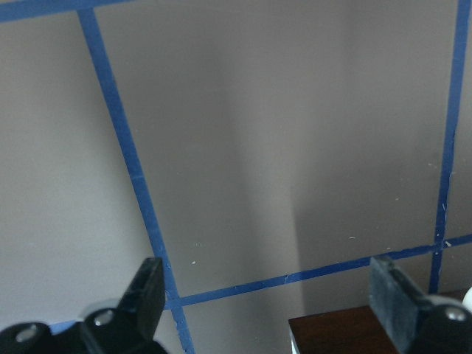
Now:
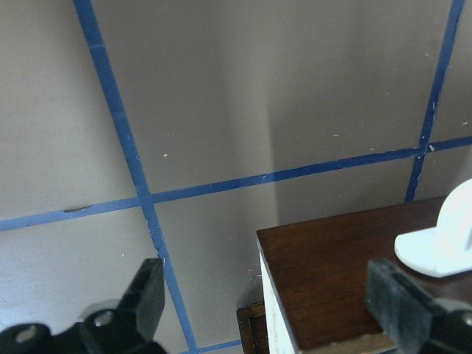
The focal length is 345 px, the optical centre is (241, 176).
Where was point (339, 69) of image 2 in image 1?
[349, 181]
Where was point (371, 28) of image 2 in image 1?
[375, 147]
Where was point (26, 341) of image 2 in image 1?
on the gripper
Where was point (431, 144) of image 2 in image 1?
[446, 241]
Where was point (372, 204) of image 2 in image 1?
hidden
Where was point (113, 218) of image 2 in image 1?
hidden
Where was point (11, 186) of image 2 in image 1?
[56, 295]
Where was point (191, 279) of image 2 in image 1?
out of view
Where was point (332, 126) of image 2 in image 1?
[348, 230]
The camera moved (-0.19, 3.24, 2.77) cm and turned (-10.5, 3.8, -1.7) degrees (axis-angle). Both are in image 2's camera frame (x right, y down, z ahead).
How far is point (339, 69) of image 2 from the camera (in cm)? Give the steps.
Match in image 1: (349, 181)
Lens distortion: small
Without the rotation = (349, 181) rotated by (10.5, -3.8, 1.7) degrees = (326, 121)
Parallax in y = 121 - 69 = 52 px
Pixels from centre = 121 - 176 = -55 px
Depth = (focal length * move down - pixels from centre * move ahead) / parallax = (345 * 3.24 - (-55) * 2.77) / 52 = (1117.8 - (-152.35)) / 52 = 1270.15 / 52 = 24.4 cm
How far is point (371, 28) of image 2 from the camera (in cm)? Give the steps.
Match in image 1: (375, 147)
Lens distortion: small
Without the rotation = (375, 147) rotated by (10.5, -3.8, 1.7) degrees = (355, 87)
Parallax in y = 87 - 28 = 59 px
Pixels from centre = 87 - 176 = -89 px
Depth = (focal length * move down - pixels from centre * move ahead) / parallax = (345 * 3.24 - (-89) * 2.77) / 59 = (1117.8 - (-246.53)) / 59 = 1364.33 / 59 = 23.1 cm
